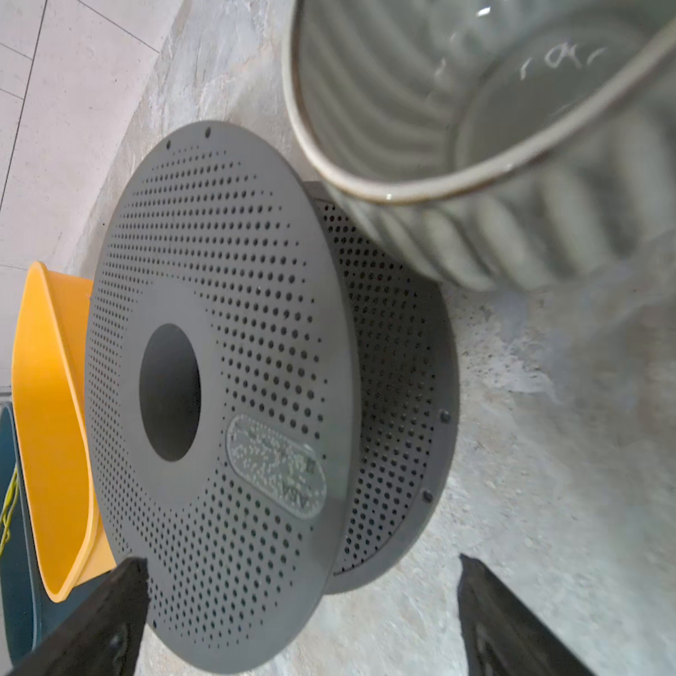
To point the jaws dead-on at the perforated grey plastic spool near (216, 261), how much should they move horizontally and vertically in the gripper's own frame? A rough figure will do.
Jog 3 cm left and 6 cm up.
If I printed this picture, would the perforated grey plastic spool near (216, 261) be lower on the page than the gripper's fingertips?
No.
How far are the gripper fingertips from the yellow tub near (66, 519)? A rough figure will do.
35 cm.
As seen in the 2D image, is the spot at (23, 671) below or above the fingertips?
The spot at (23, 671) appears below the fingertips in the 2D image.
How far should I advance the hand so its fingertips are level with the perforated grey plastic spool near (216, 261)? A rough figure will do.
Roughly 7 cm.
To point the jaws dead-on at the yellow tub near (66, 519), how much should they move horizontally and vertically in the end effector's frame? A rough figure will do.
Go 21 cm left and 19 cm down.
